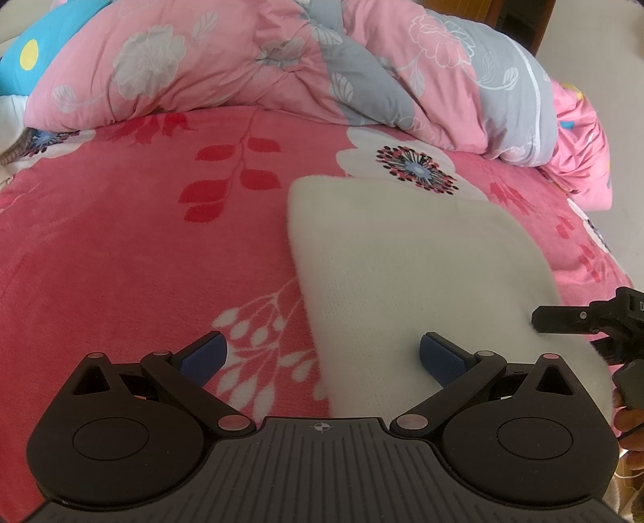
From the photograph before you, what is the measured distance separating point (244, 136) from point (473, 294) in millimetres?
345

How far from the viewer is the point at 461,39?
0.350m

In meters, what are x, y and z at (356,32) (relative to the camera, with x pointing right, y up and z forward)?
(0.055, 0.385, 0.383)

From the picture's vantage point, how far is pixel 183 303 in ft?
0.625

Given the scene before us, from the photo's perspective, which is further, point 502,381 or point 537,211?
point 537,211

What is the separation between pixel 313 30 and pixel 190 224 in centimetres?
34.7

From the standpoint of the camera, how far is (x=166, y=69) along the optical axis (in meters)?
0.279

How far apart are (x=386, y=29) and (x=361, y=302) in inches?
17.90

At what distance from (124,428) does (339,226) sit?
0.590 ft

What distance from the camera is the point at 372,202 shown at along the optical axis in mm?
244

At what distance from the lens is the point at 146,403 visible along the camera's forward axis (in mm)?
61

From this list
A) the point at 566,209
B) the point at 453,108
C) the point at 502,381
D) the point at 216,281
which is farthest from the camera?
the point at 566,209

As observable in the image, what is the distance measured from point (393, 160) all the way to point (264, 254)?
281mm

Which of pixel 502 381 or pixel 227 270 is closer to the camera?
pixel 502 381

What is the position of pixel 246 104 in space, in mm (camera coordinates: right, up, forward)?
(-122, 261, 423)

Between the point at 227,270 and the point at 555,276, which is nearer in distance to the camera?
the point at 227,270

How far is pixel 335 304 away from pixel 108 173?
301 millimetres

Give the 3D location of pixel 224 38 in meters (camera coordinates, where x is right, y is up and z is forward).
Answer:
(-0.128, 0.299, 0.293)

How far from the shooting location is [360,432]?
5.7 cm

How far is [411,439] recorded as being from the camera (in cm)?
5.5

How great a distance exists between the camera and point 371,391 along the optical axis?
13.0 cm

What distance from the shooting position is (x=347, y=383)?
13.6 cm

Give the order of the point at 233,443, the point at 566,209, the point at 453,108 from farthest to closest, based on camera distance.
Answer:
the point at 566,209
the point at 453,108
the point at 233,443
